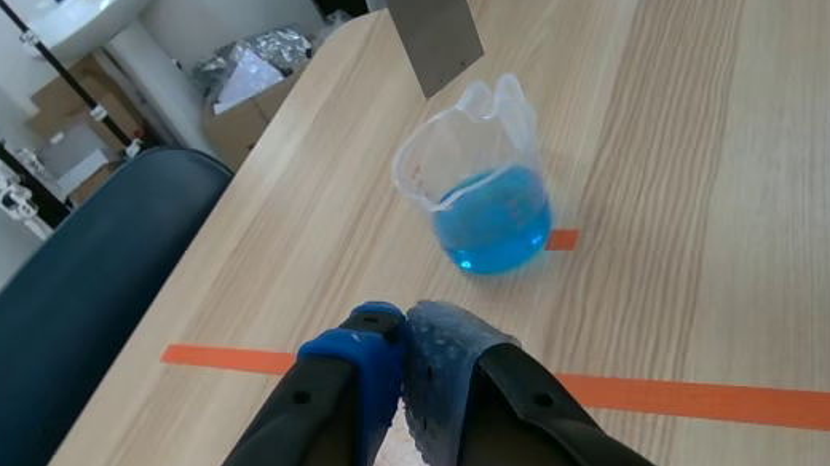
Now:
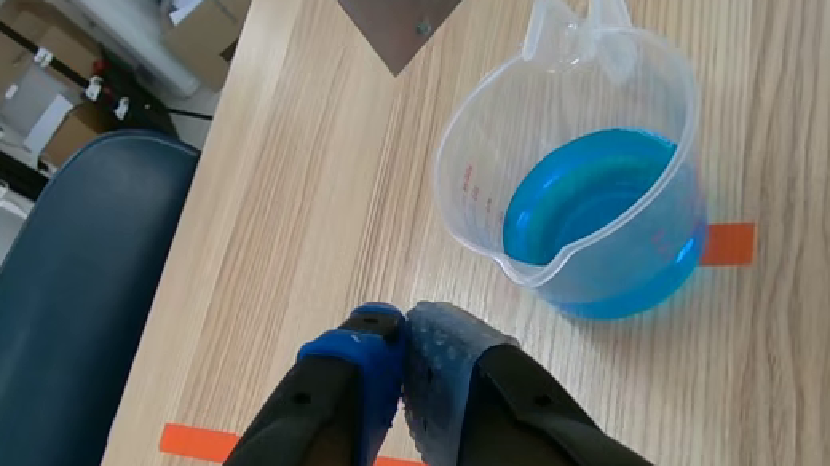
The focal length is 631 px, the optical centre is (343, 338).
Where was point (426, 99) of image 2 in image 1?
hidden
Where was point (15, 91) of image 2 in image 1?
[60, 139]
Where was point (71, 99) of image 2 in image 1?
[107, 156]
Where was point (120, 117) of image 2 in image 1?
hidden
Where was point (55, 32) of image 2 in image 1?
[110, 98]
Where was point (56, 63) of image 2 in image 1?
[108, 120]
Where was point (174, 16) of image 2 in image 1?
[217, 108]
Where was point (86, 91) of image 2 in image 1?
[127, 149]
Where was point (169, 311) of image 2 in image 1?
[189, 273]
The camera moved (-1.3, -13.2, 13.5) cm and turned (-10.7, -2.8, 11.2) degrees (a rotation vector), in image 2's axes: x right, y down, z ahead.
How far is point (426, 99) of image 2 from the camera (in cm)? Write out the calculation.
In image 1: hidden, so can't triangulate
Estimated depth ≈ 39.1 cm
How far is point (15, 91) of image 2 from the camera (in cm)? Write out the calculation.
In image 1: (60, 139)
Lens distortion: small
With the camera's turn undone = (60, 139) rotated by (10.7, 2.8, -11.2) degrees = (31, 68)
Shift in y = 68 - 91 = -23 px
Pixels from centre = 68 - 338 = -270 px
Depth = (focal length * move down - pixels from centre * move ahead) / shift = (631 * (-13.2) - (-270) * 13.5) / (-23) = (-8329.2 - (-3645)) / (-23) = -4684.2 / (-23) = 203.7 cm
